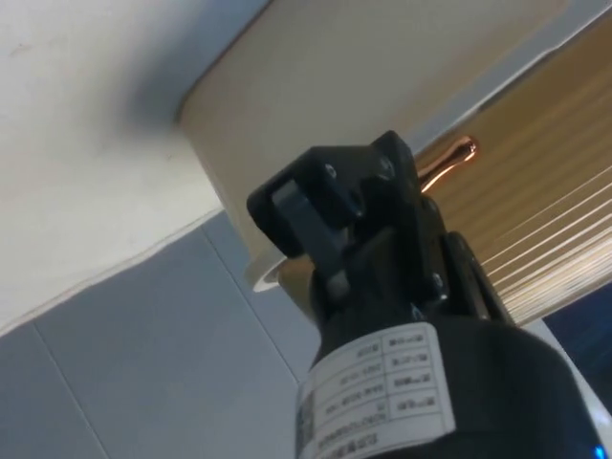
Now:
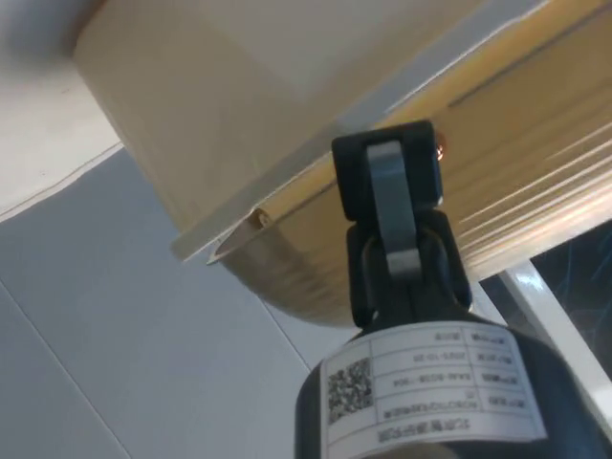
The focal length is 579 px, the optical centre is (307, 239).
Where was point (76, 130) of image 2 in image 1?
[169, 198]
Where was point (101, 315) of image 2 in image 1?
[149, 409]
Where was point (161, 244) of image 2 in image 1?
[212, 339]
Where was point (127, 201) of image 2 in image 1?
[184, 297]
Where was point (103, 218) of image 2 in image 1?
[160, 313]
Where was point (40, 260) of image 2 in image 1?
[97, 352]
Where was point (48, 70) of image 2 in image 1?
[164, 132]
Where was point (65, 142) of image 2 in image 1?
[158, 209]
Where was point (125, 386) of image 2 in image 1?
out of view
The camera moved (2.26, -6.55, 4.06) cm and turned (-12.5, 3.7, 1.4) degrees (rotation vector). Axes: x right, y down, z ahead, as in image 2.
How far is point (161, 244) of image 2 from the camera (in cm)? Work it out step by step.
In image 1: (212, 339)
Lens distortion: small
Without the rotation = (212, 339) rotated by (12.5, -3.7, -1.4) degrees = (176, 215)
Disparity in y = 215 − 244 = -29 px
Pixels from centre = 215 − 239 = -24 px
Depth = (focal length × move down − pixels from centre × move ahead) / disparity = (579 × (-6.55) − (-24) × 4.06) / (-29) = (-3792.45 − (-97.44)) / (-29) = -3695.01 / (-29) = 127.4 cm
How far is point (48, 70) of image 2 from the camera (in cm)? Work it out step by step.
In image 1: (164, 132)
Lens distortion: small
Without the rotation = (164, 132) rotated by (12.5, -3.7, -1.4) degrees = (108, -6)
Disparity in y = -6 − 70 = -76 px
Pixels from centre = -6 − 239 = -245 px
Depth = (focal length × move down − pixels from centre × move ahead) / disparity = (579 × (-6.55) − (-245) × 4.06) / (-76) = (-3792.45 − (-994.7)) / (-76) = -2797.75 / (-76) = 36.8 cm
